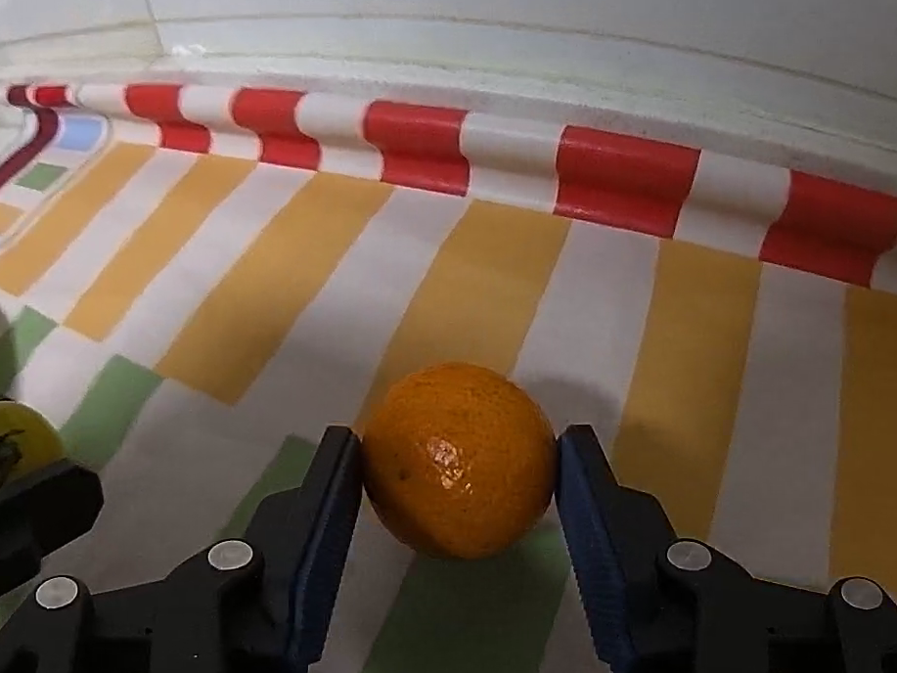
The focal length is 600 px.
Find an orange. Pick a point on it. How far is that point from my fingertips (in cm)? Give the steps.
Where the fingertips would meet: at (462, 445), depth ≈ 12.9 cm
Orange: at (460, 472), depth ≈ 10.4 cm
Forward = object depth - fingertip depth = 10.4 - 12.9 = -2.5 cm
Right of the fingertips ≈ -0.1 cm
Down from the fingertips ≈ -0.2 cm
Total distance = √(forward² + right² + down²) = √((-2.5)² + (-0.1)² + (-0.2)²) = 2.5 cm
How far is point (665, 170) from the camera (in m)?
0.179
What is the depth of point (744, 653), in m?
0.056
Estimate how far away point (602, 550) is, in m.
0.081
